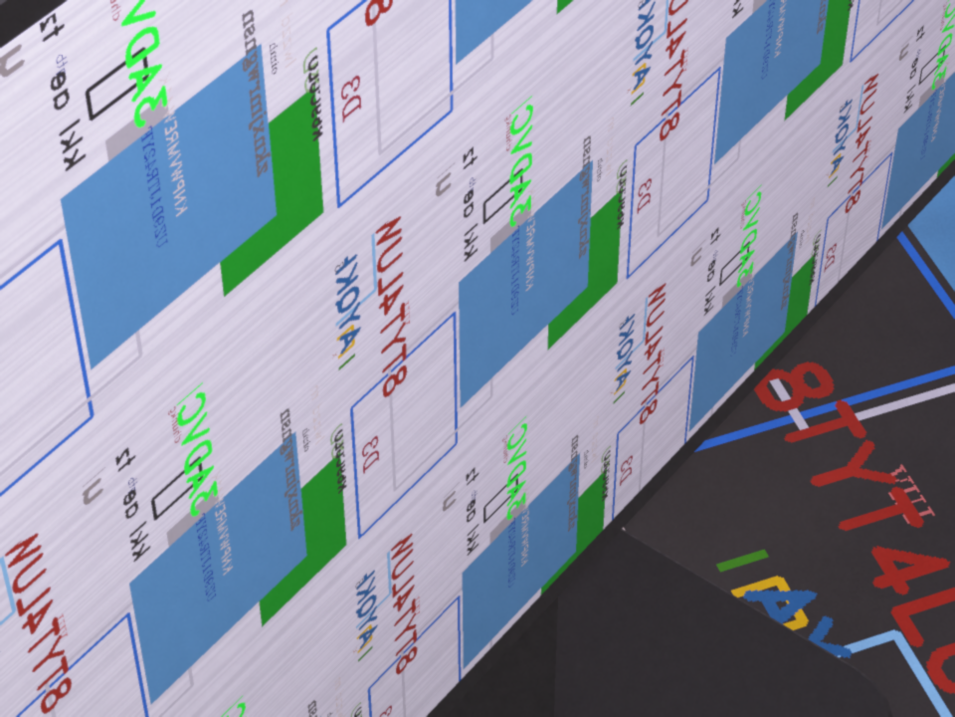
**Question:** how far is it point 815,238 to point 813,689
(in centimetres)
**Answer:** 15.7cm

**Question:** how far away is point 610,455 from the camera in this shot
(in centimetres)
**Answer:** 69.2cm

**Question:** Work out how far point 815,238 is from the camera's viewpoint. (in centimetres)
**Answer:** 74.7cm

**Question:** In terms of distance to the camera, which is greater: point 813,689 or point 712,69?
**Answer:** point 813,689

